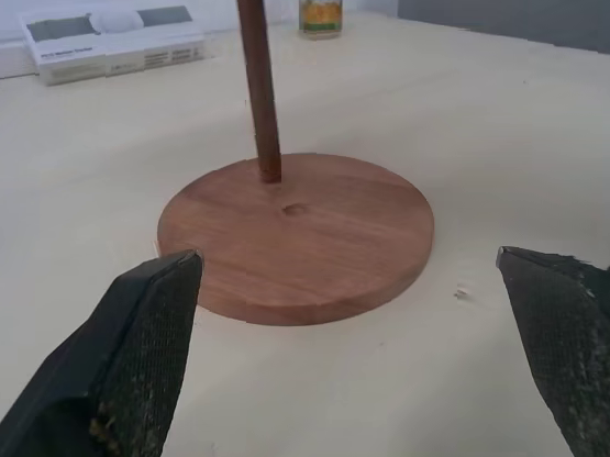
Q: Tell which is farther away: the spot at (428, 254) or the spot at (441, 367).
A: the spot at (428, 254)
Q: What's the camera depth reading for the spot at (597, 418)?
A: 0.067 m
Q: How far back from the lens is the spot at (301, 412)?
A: 0.140 m
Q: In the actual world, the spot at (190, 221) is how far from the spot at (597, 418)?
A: 0.186 m
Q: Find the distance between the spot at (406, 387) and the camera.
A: 0.146 m
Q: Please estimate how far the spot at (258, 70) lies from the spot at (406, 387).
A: 0.158 m
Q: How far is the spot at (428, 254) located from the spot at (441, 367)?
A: 0.057 m
